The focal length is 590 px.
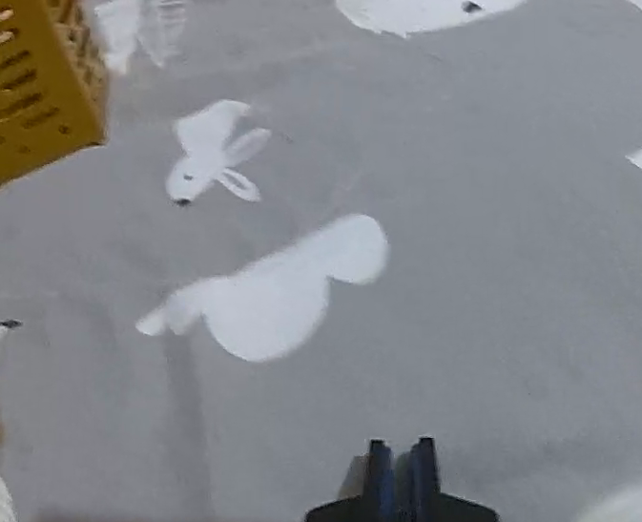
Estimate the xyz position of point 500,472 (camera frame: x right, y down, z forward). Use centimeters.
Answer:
(4.1, 4.9, 12.5)

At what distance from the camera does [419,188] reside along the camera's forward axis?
18.9 cm

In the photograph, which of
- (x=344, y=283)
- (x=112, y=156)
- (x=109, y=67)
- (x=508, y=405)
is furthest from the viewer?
(x=109, y=67)

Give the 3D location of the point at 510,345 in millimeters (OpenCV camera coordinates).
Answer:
(49, 22, 145)

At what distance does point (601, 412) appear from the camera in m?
0.128

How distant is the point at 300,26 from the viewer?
0.276m

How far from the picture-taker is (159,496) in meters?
0.138

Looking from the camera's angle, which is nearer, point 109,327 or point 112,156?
point 109,327

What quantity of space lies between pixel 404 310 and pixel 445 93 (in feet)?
0.337

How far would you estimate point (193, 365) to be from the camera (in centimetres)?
16.2

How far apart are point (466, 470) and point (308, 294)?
0.069 metres

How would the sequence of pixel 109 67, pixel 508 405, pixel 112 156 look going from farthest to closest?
pixel 109 67 → pixel 112 156 → pixel 508 405

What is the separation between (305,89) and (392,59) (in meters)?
0.040

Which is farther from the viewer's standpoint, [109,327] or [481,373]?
[109,327]

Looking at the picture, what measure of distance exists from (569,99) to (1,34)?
0.753 ft

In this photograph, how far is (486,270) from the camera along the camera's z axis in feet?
0.532

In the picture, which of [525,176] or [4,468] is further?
[525,176]

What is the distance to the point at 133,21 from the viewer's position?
323 mm

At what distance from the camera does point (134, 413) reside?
15.5cm

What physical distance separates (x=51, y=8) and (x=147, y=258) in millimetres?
122

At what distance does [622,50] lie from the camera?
223mm

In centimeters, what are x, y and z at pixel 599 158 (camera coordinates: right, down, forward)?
(9.3, -3.6, 18.2)

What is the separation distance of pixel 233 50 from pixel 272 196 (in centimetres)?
11.2
